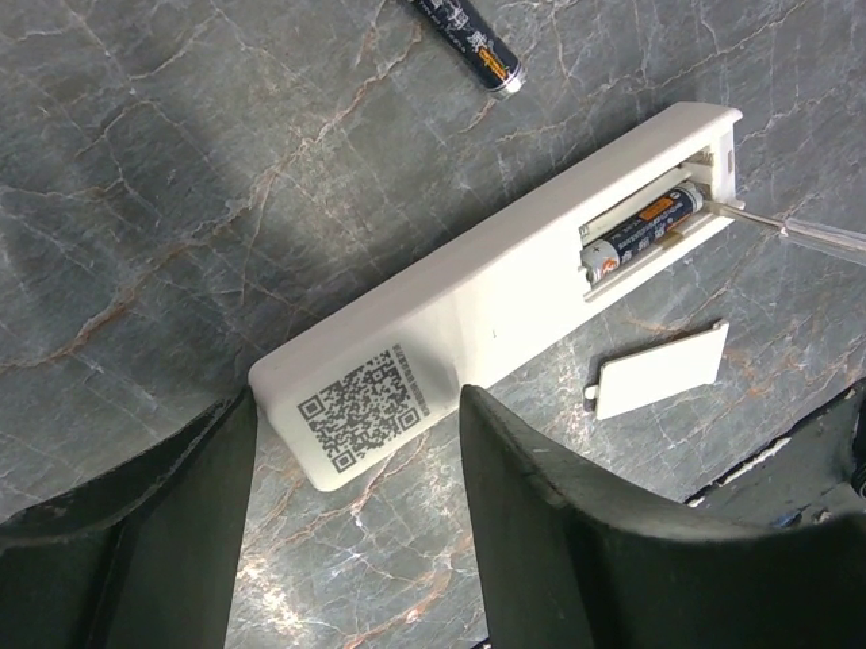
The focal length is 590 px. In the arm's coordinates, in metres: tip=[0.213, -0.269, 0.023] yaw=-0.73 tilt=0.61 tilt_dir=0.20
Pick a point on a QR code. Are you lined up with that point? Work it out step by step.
QR code: at (368, 406)
Going straight down, the gripper lands at: (356, 399)
Gap right in the image ≈ 0.001 m
Gap up in the image ≈ 0.002 m
Image right, in the arm's axes = (cos(yaw), sin(yaw)) = (cos(-0.73), sin(-0.73)) = (0.745, -0.667)
Image up, in the arm's axes = (-sin(yaw), cos(yaw)) = (0.667, 0.745)
Move = gap right × image right + gap up × image up = 0.001 × (0.745, -0.667) + 0.002 × (0.667, 0.745) = (0.002, 0.001) m
Goal = tip + move = (0.213, -0.269) + (0.002, 0.001) = (0.215, -0.268) m
Distance to move = √(0.002² + 0.001²) = 0.002 m
Lined up (within 0.02 m)? 0.002 < 0.02, so yes
